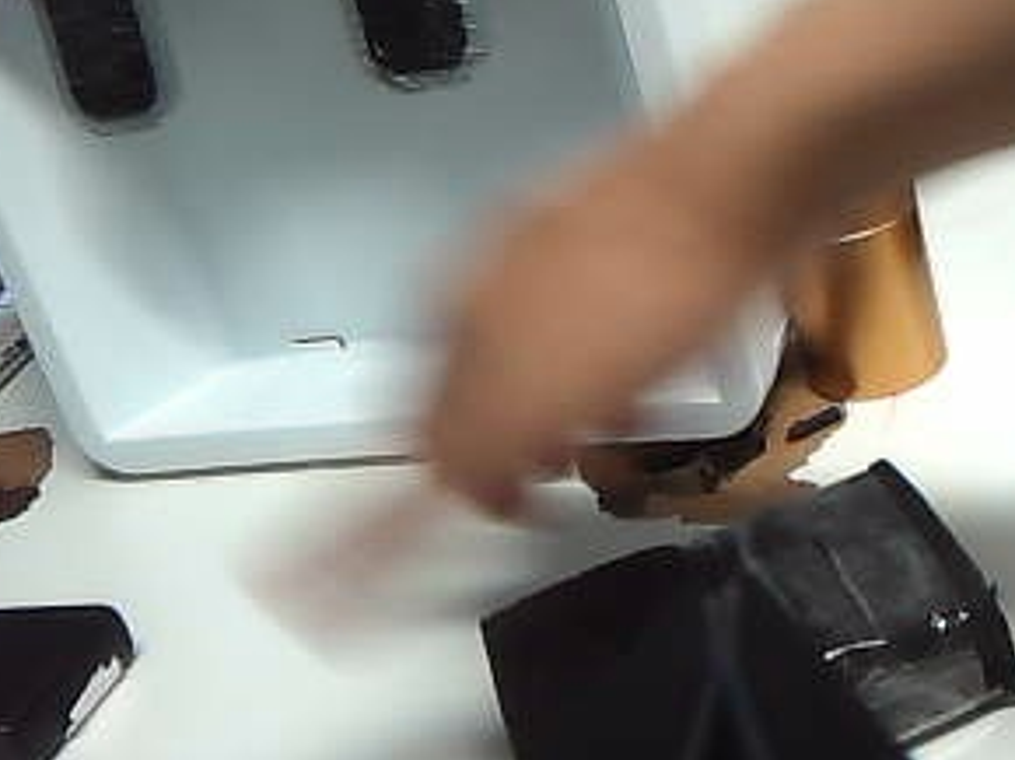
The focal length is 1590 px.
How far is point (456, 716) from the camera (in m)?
0.391
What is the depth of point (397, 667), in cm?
41.4
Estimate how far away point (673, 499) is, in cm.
44.9
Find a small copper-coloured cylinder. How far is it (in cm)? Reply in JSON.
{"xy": [862, 295], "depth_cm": 46.6}
